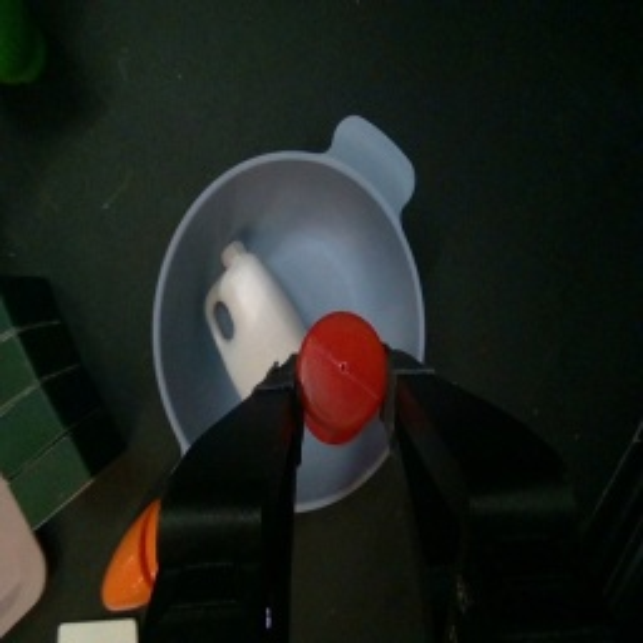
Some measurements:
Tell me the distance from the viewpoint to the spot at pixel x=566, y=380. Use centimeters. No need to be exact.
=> 24
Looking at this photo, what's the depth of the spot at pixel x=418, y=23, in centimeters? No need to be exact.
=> 23
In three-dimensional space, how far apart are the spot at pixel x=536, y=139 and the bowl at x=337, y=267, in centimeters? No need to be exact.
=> 13
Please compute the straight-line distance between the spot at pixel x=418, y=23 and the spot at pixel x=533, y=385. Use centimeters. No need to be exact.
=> 18
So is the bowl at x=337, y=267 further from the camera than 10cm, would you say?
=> yep
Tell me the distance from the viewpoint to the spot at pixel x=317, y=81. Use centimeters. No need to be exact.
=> 22
